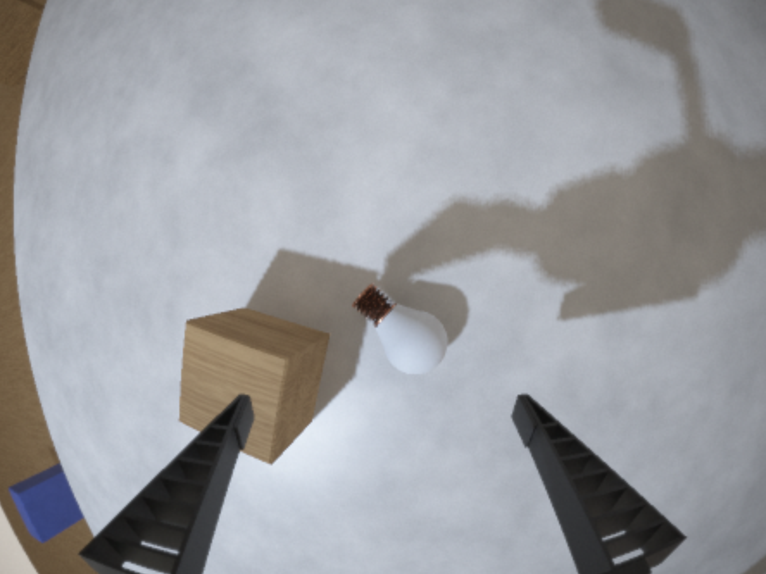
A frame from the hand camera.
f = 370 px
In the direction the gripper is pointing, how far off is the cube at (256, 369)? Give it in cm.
2.6 cm
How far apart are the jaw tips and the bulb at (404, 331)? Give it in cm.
4.7 cm
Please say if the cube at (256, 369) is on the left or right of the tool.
Left
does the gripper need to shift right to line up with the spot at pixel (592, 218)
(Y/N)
Y
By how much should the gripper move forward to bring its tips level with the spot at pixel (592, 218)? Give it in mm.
68 mm
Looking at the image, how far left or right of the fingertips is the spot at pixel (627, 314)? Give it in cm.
14.1 cm to the right
